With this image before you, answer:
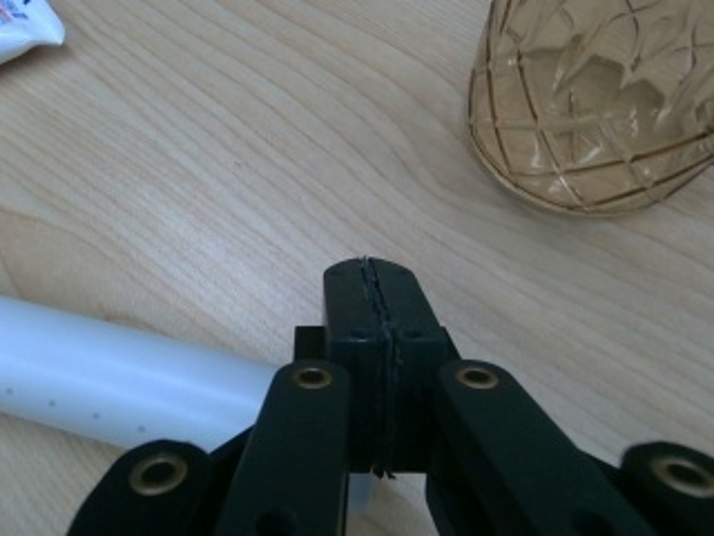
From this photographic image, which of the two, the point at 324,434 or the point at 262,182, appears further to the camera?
the point at 262,182

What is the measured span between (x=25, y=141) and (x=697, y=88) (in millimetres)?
182

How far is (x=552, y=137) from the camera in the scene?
0.125m

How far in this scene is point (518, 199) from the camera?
147 millimetres

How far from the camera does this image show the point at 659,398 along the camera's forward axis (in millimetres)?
124

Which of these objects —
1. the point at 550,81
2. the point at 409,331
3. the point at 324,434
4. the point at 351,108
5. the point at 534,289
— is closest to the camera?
the point at 324,434

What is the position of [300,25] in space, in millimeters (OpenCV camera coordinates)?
(-21, -89, 176)

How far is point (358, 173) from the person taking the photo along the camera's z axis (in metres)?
0.149

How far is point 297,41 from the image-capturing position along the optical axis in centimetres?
17.3

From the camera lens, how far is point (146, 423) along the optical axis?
0.088 metres

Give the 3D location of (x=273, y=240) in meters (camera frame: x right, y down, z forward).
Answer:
(-0.024, -0.008, 0.138)

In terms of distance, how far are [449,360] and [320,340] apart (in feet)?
0.078

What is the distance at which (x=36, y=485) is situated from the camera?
0.350ft

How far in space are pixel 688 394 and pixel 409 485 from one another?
74 millimetres

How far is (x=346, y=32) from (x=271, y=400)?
152mm

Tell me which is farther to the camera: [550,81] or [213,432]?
[550,81]

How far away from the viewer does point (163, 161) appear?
148mm

